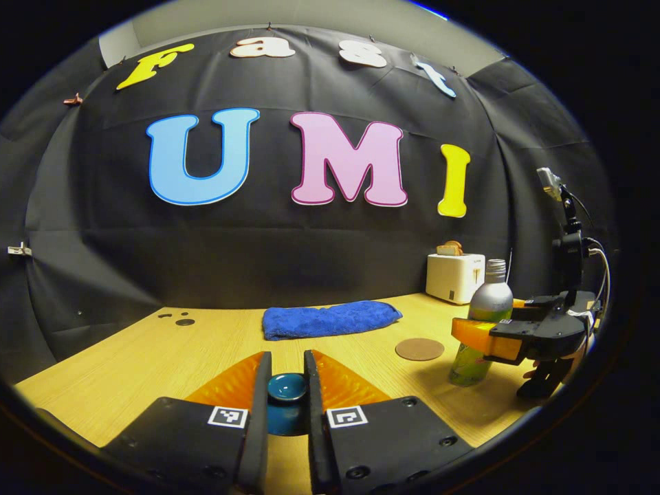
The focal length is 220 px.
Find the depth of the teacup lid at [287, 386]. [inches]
3.9 inches, roughly.
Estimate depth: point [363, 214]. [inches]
Roughly 24.7 inches.
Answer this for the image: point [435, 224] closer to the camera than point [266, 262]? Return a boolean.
false
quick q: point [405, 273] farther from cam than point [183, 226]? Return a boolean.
true
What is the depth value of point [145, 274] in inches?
I'd estimate 18.5 inches.
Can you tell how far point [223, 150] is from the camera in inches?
Somewhere near 19.0 inches.
